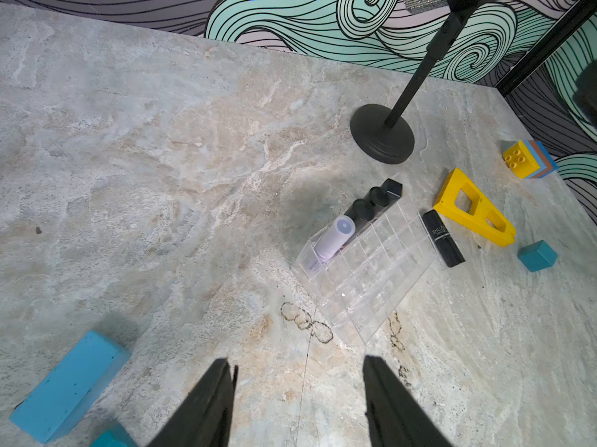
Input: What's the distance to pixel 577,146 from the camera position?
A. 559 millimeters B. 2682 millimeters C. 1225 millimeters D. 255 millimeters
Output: A
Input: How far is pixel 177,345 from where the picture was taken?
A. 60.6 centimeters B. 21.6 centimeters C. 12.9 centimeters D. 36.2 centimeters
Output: B
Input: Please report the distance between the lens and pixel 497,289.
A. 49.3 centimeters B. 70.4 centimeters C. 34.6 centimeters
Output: C
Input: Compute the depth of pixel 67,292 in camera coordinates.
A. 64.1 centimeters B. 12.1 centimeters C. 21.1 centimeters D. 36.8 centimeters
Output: C
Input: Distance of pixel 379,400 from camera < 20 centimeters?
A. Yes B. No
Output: A
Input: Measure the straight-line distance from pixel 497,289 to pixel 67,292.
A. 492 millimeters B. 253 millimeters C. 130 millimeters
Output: A
